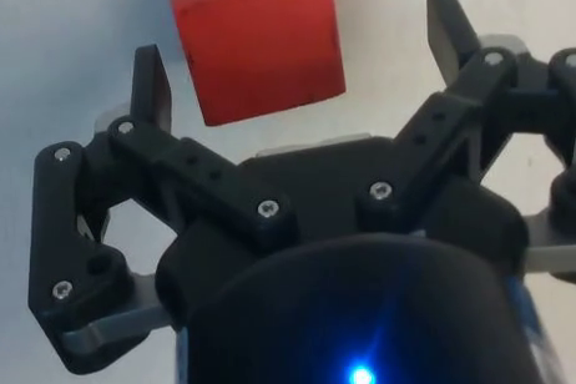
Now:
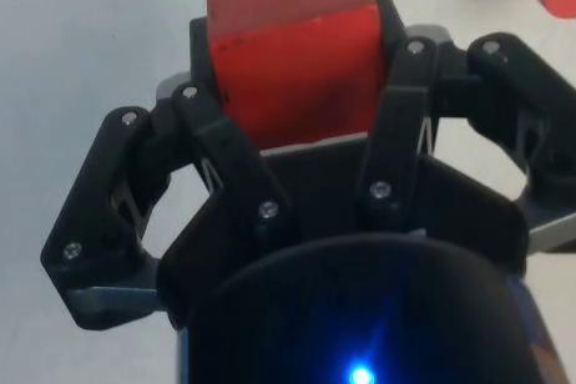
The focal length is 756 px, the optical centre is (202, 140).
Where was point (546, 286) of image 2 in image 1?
out of view
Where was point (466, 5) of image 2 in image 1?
out of view
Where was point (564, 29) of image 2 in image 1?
out of view
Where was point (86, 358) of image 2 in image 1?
out of view
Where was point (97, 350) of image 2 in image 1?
out of view
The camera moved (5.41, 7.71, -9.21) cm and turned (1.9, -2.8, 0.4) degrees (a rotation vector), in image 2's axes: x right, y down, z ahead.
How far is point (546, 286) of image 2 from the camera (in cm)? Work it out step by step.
In image 1: out of view, so can't triangulate
Estimated depth ≈ 53.5 cm
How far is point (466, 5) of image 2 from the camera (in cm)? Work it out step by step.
In image 1: out of view, so can't triangulate
Estimated depth ≈ 41.7 cm
